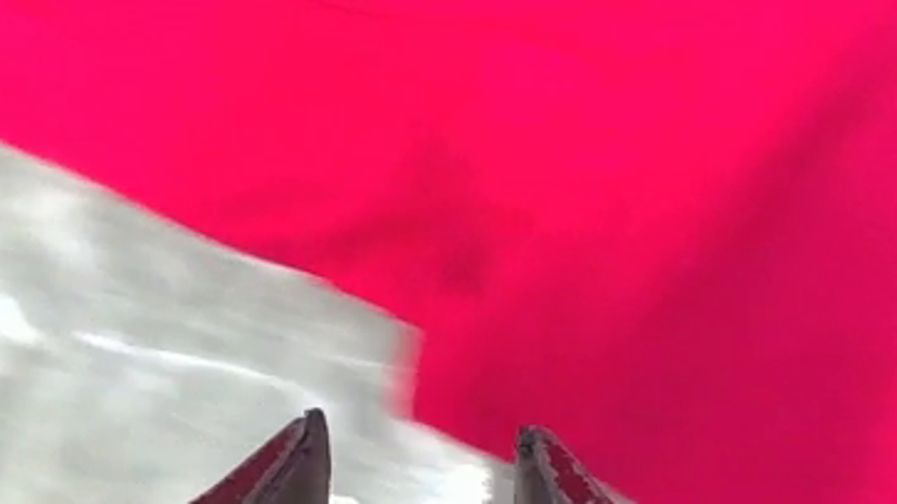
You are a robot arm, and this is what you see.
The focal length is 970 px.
Are the gripper fingertips closer than 70 millimeters to the red cloth at x=767, y=92? Write 1 for yes and 0 for no.
=> 0
